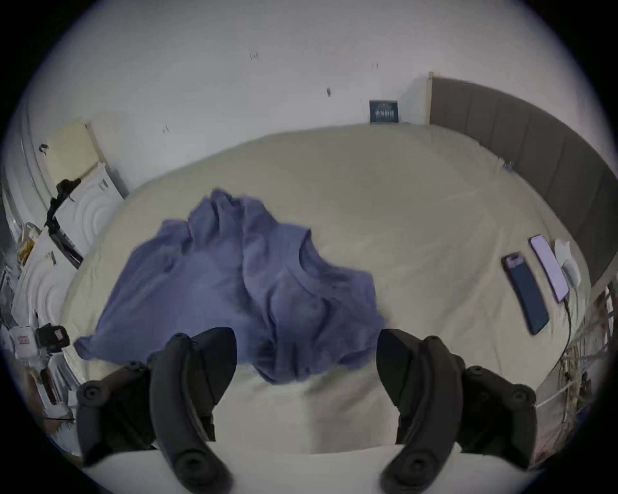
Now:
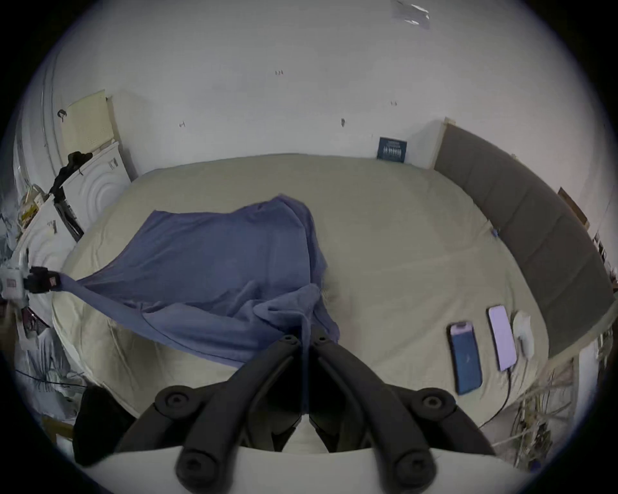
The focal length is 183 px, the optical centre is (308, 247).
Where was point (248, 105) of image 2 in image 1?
[228, 94]
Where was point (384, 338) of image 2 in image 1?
[445, 281]
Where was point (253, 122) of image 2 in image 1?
[236, 110]
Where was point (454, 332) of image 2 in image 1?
[510, 265]
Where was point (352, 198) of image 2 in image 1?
[358, 153]
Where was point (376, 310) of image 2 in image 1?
[425, 250]
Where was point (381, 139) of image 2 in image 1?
[371, 102]
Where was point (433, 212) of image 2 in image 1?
[444, 155]
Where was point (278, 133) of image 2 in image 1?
[264, 116]
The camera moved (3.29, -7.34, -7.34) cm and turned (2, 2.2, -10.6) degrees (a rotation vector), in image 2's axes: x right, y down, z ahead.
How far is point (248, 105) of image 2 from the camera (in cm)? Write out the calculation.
Match in image 1: (228, 94)
Lens distortion: too large to triangulate
Depth ~ 76.3 cm
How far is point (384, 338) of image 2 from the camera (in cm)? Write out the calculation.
Match in image 1: (445, 281)
Lens distortion: too large to triangulate
Depth ~ 27.9 cm
